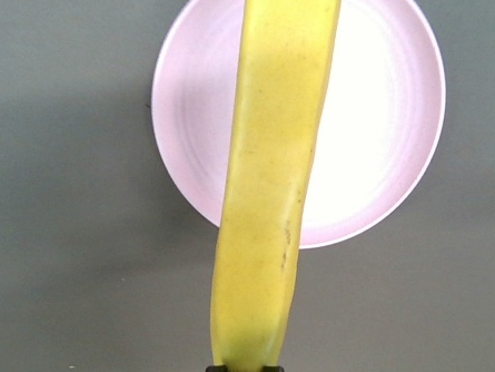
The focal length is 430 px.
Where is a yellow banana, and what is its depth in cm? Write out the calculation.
Pixel: (290, 16)
Edges: (223, 201), (302, 212)
Span in pixels = sqrt((302 - 223)^2 + (212 - 201)^2) = 80 px
Actual span: about 2.7 cm
Depth = focal length * actual span / span in pixels = 430 * 2.7 / 80 = 14.5 cm
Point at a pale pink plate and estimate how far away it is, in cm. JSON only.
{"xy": [383, 116], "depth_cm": 30.7}
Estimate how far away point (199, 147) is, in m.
0.31
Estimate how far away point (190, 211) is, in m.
0.34
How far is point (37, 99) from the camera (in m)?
0.30
